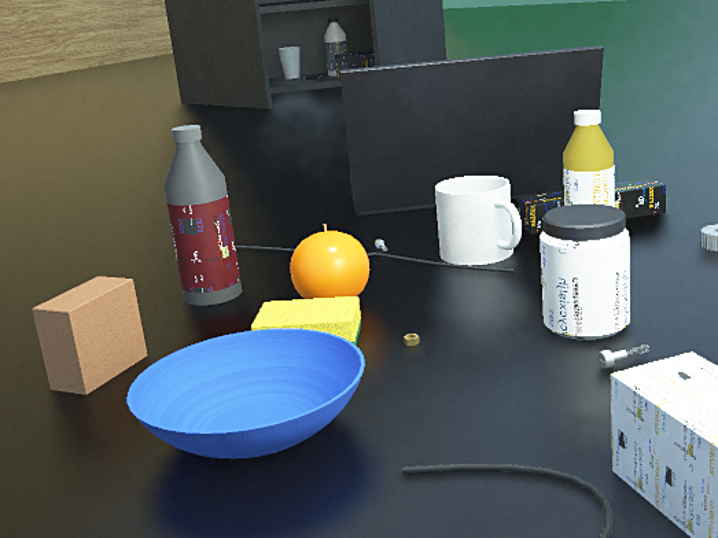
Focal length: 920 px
The camera sees point [126, 104] at a depth of 273cm.
The camera sees point [368, 126] at a depth of 123cm.
The camera sees the jar @ [585, 271] at a depth of 80cm.
The camera sees point [272, 343] at a depth of 81cm.
The camera sees point [232, 114] at a depth of 236cm.
The camera sees point [122, 323] at a depth of 87cm.
The direct distance between the jar @ [585, 271] and point [368, 126] works out to 50cm.
Of point [456, 258] and point [630, 464], the camera is farther from point [456, 258].
